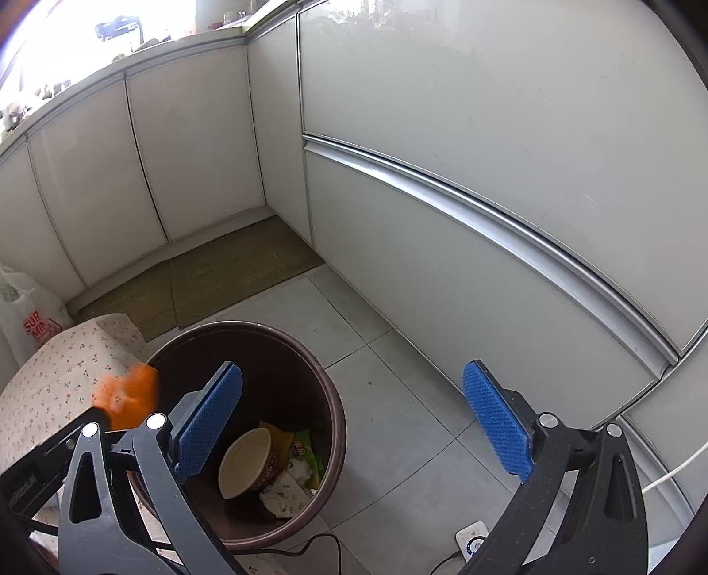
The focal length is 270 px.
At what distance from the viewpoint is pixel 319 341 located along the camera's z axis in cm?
63.1

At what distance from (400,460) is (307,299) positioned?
46.9 centimetres

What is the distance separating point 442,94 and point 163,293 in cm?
92.1

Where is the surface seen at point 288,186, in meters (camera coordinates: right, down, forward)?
(-0.185, -0.292, 0.723)

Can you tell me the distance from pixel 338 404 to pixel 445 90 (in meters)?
0.338

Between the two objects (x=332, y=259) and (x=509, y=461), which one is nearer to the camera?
(x=509, y=461)

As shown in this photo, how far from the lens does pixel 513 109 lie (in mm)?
176

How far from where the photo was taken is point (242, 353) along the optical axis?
1.060ft

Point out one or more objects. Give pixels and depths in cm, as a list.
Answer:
- paper bowl (246,462): 34.4 cm
- round brown bin (328,398): 23.8 cm
- green wrapper (308,447): 43.1 cm

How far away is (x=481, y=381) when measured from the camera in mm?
90

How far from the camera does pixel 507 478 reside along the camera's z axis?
1.214 ft

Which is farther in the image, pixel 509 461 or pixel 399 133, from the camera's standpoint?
pixel 399 133

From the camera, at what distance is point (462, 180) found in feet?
0.872

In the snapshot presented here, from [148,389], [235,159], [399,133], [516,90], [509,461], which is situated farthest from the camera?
[235,159]

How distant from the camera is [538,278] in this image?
0.763 feet

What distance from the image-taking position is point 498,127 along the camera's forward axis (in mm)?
200

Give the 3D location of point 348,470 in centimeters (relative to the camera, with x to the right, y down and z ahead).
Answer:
(-1.0, 32.9, 41.7)

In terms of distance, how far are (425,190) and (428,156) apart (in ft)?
0.151
